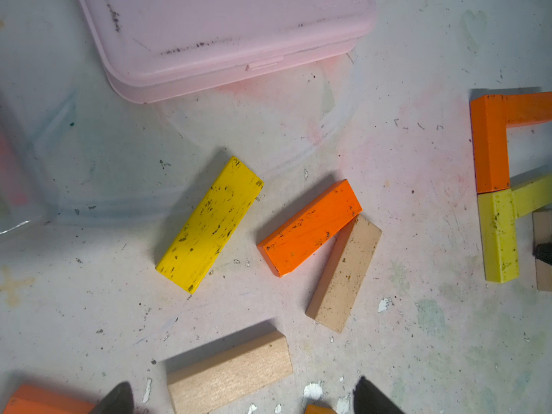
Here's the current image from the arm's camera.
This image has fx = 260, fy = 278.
vertical gripper-frame offset to the orange block at <302, 234>?

Up 0.3 cm

Which one are the fingertips closer to: the orange bar at <533, 108> or the pink case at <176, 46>?

The pink case

What distance is the orange block at <302, 234> from the camera at?

19.4 cm

How far to the left or right of where the gripper is pointing is the orange block at <302, 234>?

Right 4.5 cm

